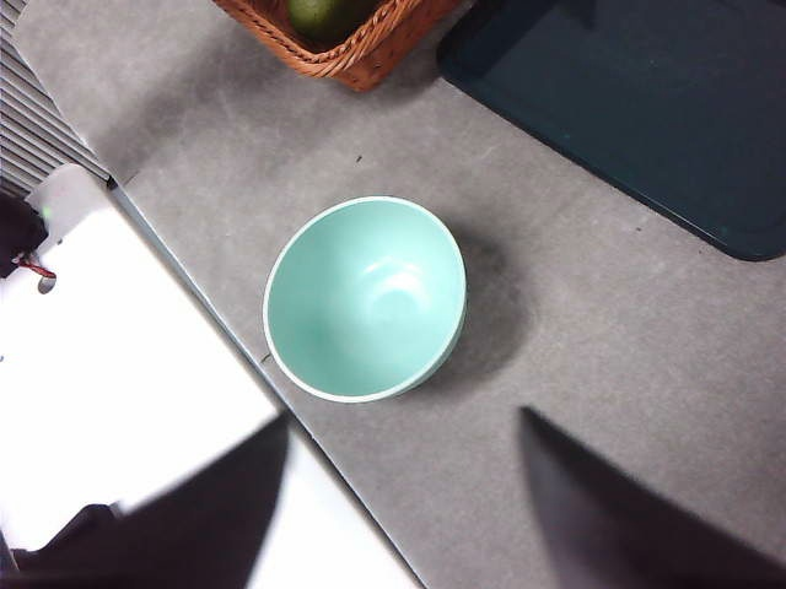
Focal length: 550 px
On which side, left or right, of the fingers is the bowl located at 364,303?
Left.
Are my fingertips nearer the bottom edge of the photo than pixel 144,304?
Yes.
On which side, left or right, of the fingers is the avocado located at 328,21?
Left.
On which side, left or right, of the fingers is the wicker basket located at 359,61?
Left.
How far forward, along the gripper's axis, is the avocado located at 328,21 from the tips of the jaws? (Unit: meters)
0.359 meters.
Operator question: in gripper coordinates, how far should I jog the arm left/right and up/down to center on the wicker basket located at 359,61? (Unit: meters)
0.029 meters left and 0.082 meters up.
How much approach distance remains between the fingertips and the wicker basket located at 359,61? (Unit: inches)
11.4 inches.
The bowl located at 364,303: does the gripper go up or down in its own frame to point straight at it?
Down.
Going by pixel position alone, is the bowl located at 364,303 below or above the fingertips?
Above.
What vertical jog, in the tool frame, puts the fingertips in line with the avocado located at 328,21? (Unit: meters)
0.111 meters up.
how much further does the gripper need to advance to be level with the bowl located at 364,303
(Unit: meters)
0.228 meters.
